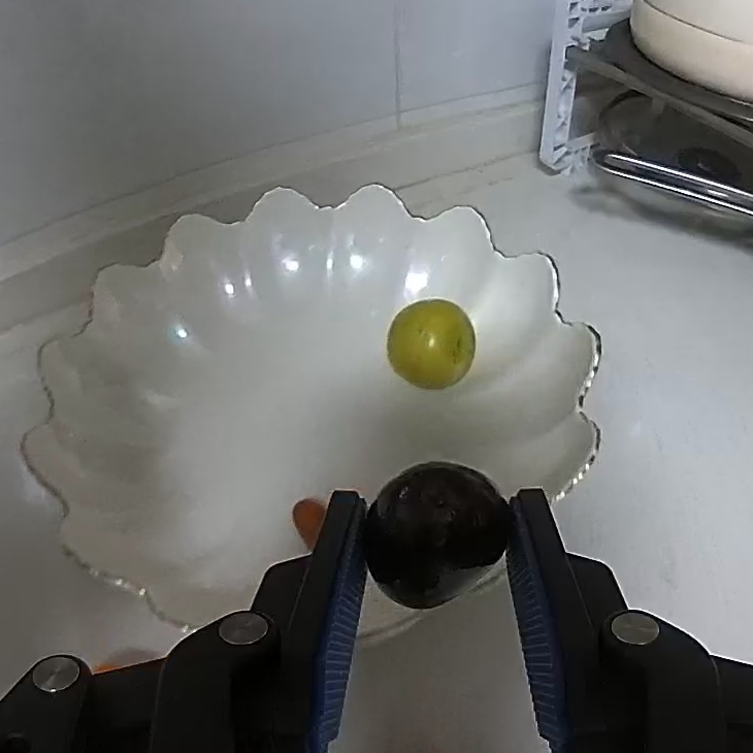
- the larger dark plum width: 28mm
